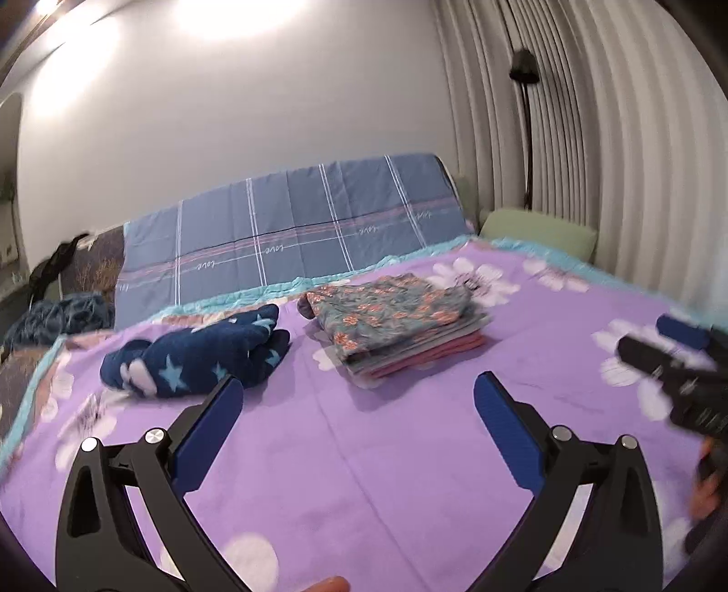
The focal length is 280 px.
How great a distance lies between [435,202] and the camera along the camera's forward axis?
114.4cm

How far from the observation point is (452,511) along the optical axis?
0.18 metres

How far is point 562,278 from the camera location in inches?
24.66

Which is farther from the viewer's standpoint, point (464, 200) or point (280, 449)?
point (464, 200)

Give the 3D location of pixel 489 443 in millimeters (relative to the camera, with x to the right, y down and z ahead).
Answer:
(128, 147, 232)

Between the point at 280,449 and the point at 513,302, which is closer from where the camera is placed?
the point at 280,449

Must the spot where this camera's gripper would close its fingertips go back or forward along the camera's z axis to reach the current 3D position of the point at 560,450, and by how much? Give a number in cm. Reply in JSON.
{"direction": "back", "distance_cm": 7.7}

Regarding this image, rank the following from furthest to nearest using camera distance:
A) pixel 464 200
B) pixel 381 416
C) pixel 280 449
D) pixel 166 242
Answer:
1. pixel 464 200
2. pixel 166 242
3. pixel 381 416
4. pixel 280 449

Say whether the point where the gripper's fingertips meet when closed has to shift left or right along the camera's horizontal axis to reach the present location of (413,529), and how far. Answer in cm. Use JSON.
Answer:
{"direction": "right", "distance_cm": 4.4}

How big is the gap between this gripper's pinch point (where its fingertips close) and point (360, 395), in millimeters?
222

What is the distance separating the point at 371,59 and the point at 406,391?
156.1 centimetres

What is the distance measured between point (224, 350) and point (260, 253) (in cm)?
65.4

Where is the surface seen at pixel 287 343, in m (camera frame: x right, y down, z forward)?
(-0.130, 0.084, 0.478)

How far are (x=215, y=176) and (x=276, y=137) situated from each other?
32.3 centimetres

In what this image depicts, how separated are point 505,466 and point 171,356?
0.44 m

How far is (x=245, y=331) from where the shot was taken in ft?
1.21

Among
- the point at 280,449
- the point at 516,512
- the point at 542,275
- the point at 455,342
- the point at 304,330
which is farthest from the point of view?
the point at 542,275

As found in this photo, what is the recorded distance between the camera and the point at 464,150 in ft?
4.53

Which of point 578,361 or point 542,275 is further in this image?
point 542,275

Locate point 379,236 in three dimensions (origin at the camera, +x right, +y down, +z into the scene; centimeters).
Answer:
(7.0, -22.9, 106.5)

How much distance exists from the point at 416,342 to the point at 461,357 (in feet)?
0.24

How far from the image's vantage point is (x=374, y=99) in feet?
3.85

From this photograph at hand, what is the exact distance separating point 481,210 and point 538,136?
0.57 metres

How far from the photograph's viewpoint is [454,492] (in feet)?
0.64

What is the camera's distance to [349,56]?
105.3 centimetres

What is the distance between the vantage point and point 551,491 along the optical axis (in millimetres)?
42

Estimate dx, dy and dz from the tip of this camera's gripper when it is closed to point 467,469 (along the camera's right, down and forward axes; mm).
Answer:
(99, 127, 81)
